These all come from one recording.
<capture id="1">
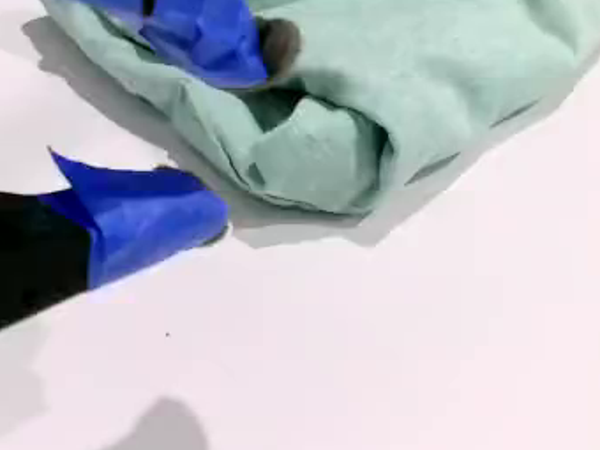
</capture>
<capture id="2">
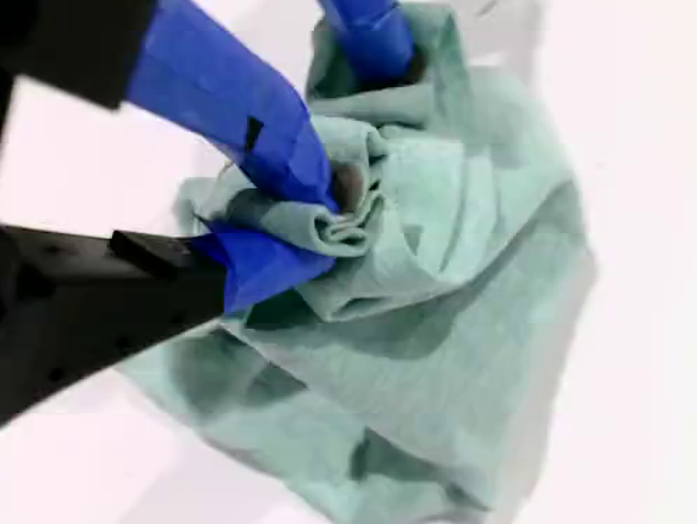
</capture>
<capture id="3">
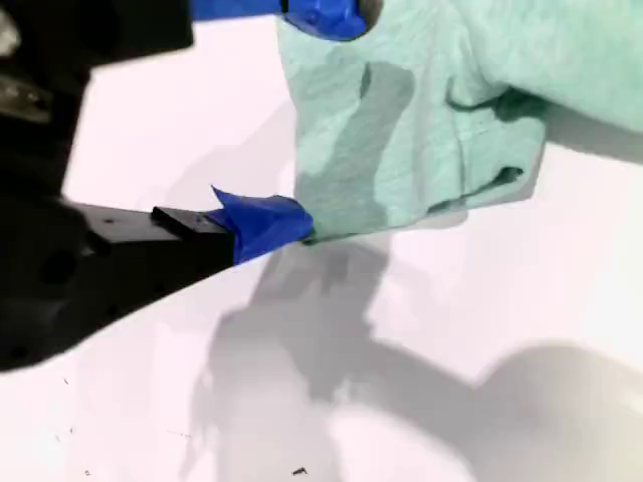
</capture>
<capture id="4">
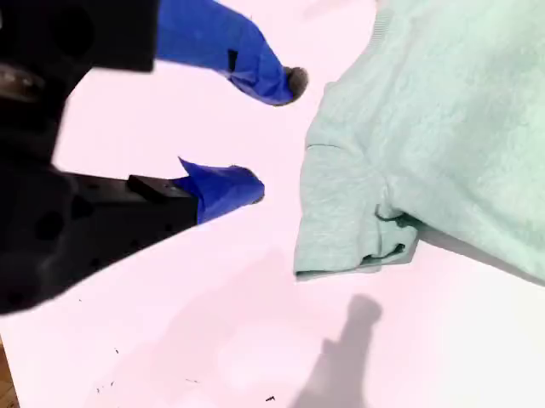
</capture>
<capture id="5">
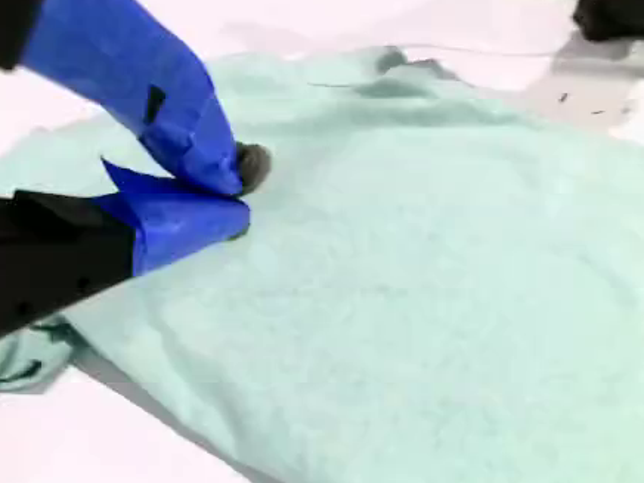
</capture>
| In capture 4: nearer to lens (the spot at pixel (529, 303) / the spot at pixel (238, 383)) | the spot at pixel (529, 303) |
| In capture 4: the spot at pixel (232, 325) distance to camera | 17.5 cm |
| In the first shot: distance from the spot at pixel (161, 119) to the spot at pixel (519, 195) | 8.6 cm |
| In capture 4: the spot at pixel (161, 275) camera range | 22.9 cm |
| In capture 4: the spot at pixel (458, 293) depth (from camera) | 11.7 cm |
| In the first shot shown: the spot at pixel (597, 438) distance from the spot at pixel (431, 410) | 2.6 cm |
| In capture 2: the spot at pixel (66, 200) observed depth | 28.6 cm |
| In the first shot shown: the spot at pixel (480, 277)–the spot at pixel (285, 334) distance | 4.0 cm |
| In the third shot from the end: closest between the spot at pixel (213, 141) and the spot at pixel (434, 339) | the spot at pixel (434, 339) |
